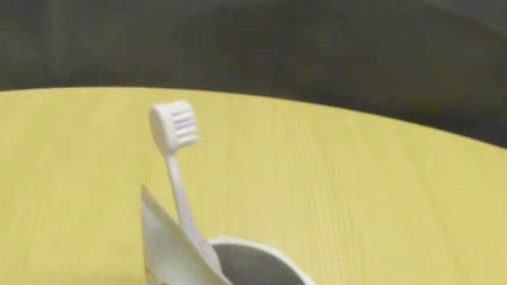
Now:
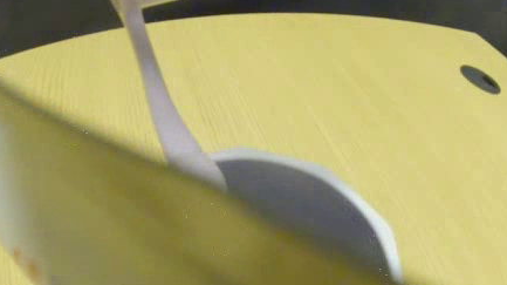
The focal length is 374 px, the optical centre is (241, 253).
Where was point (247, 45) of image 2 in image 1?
[460, 166]
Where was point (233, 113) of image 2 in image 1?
[462, 216]
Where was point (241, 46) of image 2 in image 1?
[457, 166]
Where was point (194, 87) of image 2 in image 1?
[439, 190]
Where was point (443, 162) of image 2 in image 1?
out of view
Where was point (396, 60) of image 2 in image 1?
out of view
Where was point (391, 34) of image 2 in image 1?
out of view
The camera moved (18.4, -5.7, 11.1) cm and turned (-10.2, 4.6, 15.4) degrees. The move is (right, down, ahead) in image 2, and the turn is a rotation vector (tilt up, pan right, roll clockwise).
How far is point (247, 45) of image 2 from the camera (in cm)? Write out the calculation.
In image 1: (460, 166)
Lens distortion: too large to triangulate
Depth ≈ 27.0 cm
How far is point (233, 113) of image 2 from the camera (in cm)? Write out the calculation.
In image 1: (462, 216)
Lens distortion: too large to triangulate
Depth ≈ 23.5 cm
